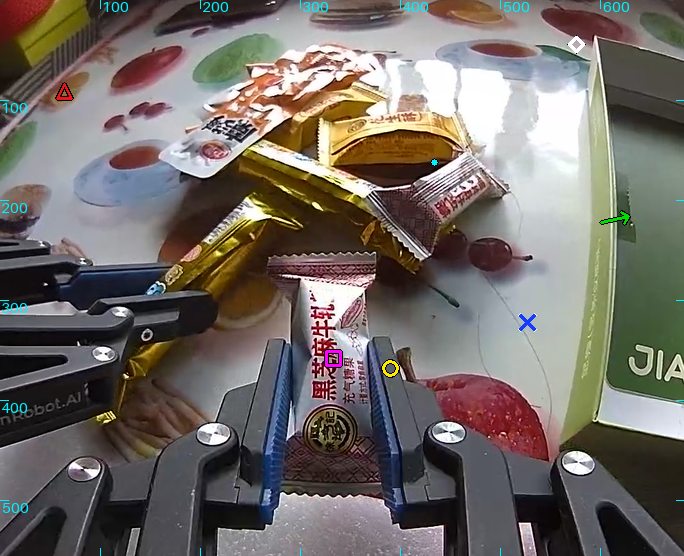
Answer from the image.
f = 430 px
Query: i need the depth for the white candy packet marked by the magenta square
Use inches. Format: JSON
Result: {"answer_in": 4}
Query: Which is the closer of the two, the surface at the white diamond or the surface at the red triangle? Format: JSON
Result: {"answer": "surface at the white diamond"}
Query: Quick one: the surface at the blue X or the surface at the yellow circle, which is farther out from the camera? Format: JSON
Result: {"answer": "surface at the blue X"}
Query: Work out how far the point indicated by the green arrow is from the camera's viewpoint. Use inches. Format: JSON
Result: {"answer_in": 7}
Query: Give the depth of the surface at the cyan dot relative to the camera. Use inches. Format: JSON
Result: {"answer_in": 8}
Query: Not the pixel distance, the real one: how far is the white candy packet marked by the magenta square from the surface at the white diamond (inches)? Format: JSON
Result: {"answer_in": 13}
